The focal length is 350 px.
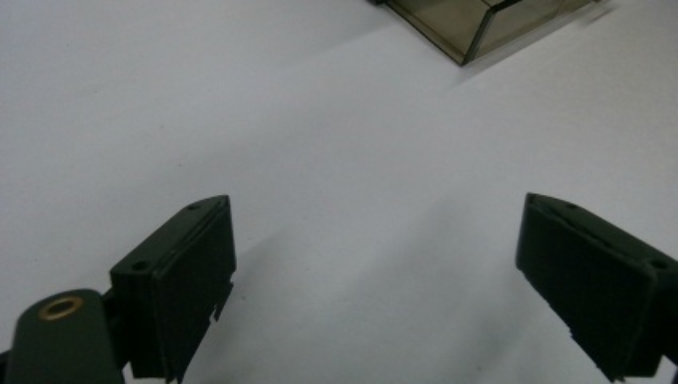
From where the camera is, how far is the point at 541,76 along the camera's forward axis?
0.574 ft

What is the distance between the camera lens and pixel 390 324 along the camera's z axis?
0.105m

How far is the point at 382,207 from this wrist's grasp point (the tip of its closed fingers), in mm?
15

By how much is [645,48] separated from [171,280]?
0.854ft

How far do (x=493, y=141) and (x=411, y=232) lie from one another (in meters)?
0.060

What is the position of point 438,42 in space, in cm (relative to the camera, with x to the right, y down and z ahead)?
(5.2, -7.8, 18.0)

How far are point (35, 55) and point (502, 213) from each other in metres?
0.215

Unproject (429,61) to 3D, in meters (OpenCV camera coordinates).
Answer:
(0.045, -0.066, 0.175)

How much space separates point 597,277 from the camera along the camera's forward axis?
2.53 inches

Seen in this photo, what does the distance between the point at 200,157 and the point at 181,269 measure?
7.8cm

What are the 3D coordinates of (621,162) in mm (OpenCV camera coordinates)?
(120, -13, 146)

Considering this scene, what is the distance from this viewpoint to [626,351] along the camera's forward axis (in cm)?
5.9

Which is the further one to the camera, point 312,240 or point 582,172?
point 582,172

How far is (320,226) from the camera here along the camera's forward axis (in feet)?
0.398

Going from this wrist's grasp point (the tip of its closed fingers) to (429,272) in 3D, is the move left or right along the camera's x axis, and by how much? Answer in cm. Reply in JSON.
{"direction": "right", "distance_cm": 2.0}

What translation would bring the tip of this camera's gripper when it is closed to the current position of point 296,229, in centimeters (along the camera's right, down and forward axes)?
(-2.4, 0.5, 0.6)

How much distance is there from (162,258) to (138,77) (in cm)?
12.8

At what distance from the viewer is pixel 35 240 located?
4.40 inches

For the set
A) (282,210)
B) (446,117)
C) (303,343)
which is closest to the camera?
(303,343)

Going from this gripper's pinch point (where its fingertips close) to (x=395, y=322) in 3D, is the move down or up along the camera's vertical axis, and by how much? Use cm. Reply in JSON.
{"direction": "down", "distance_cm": 3.2}

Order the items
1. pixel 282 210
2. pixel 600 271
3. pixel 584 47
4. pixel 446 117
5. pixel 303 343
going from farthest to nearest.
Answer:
pixel 584 47
pixel 446 117
pixel 282 210
pixel 303 343
pixel 600 271

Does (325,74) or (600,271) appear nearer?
(600,271)

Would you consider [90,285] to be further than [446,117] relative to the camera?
No

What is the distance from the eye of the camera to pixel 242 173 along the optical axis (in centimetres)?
13.1

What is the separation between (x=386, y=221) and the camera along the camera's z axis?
0.406 ft

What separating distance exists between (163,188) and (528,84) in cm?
17.2

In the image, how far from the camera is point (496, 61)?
17.9cm
